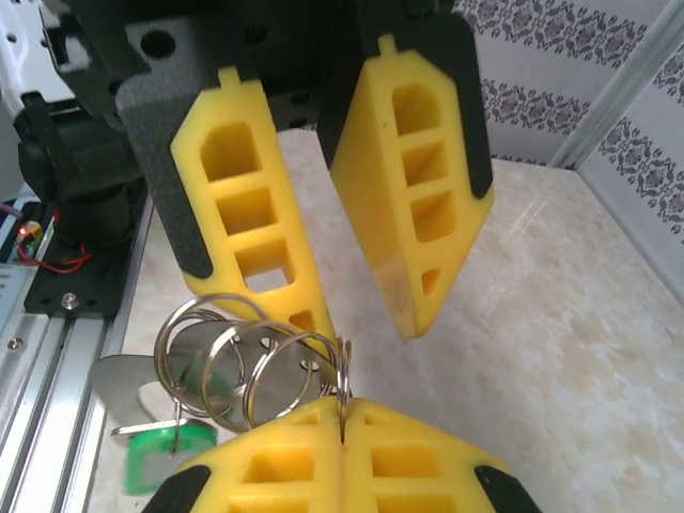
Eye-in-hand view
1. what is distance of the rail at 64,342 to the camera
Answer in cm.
roughly 35.0 cm
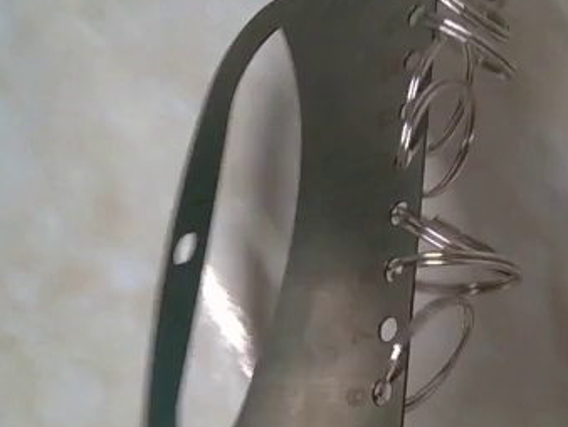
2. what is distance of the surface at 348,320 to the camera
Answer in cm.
roughly 11.5 cm
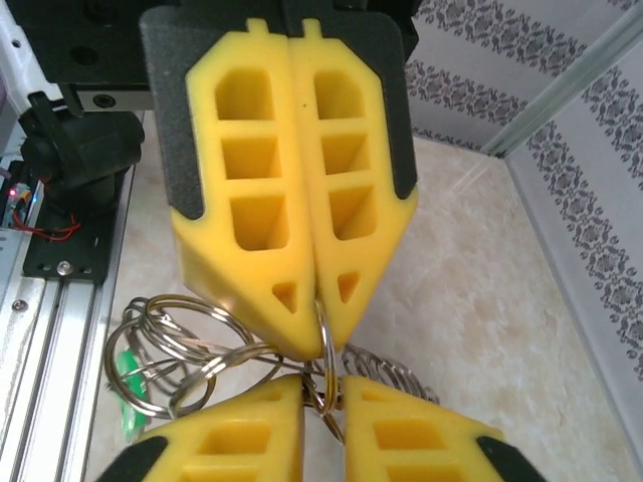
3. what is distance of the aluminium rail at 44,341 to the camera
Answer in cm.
roughly 35.6 cm
